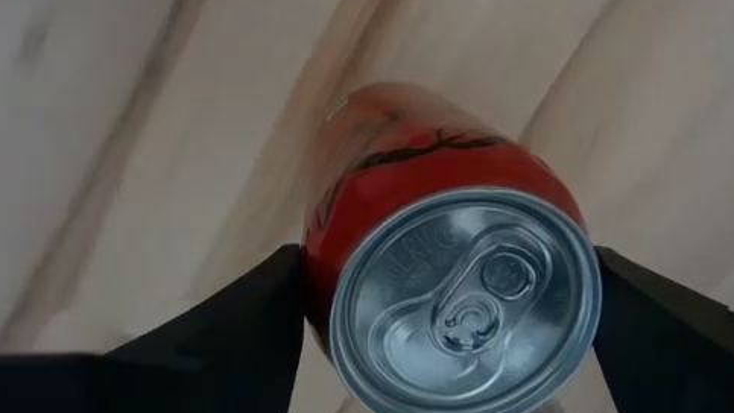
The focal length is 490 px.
Input: From the camera's point of view, is the red can at (446, 284) or the spot at pixel (620, 47) farther away?
Output: the spot at pixel (620, 47)
Input: Please tell me whether the spot at pixel (672, 214) or the spot at pixel (332, 0) is farther from the camera.
Output: the spot at pixel (672, 214)
Input: What's the distance between the spot at pixel (509, 172) and the red can at (446, 284)?
Output: approximately 0.9 in
Input: Which one's further back, the spot at pixel (249, 389) or the spot at pixel (628, 140)?
Output: the spot at pixel (628, 140)
